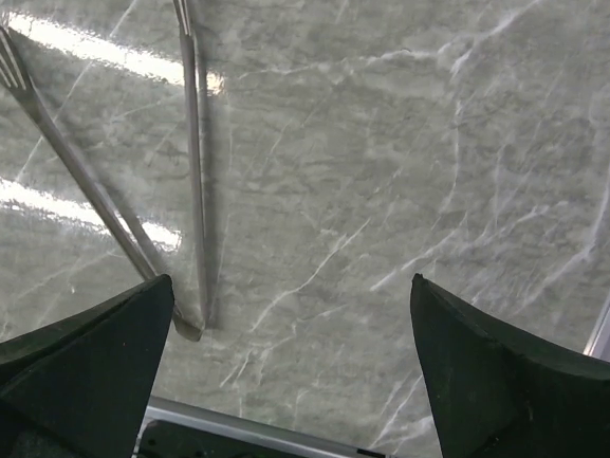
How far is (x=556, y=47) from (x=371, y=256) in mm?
208

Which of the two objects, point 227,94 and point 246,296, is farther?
point 246,296

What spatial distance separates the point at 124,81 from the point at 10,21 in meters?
0.09

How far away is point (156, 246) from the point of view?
0.33 m

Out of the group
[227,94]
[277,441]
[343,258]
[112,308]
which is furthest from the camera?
[277,441]

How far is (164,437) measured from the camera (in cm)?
34.5

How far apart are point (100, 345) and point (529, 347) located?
96mm

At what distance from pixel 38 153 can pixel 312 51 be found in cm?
22.1

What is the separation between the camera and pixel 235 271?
331mm

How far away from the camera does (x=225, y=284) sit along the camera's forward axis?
1.092ft

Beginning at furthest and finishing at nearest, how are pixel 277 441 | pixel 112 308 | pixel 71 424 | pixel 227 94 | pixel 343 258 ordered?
1. pixel 277 441
2. pixel 343 258
3. pixel 227 94
4. pixel 112 308
5. pixel 71 424

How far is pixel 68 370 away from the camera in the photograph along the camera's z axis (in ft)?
0.28

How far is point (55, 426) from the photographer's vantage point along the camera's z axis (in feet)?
0.27

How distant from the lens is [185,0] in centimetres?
29.9

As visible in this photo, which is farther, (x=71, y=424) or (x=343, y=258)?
(x=343, y=258)

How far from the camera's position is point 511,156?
12.64 inches

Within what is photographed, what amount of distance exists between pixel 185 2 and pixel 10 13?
127mm

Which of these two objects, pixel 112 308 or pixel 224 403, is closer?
pixel 112 308

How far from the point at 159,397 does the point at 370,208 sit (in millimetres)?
236

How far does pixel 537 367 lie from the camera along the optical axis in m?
0.07

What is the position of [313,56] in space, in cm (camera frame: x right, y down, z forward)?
(0.6, -12.7, 30.7)

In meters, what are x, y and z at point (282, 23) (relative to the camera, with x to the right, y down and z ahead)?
(-0.016, -0.149, 0.303)

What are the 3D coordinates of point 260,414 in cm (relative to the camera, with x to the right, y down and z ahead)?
(-3.8, 15.8, 35.1)
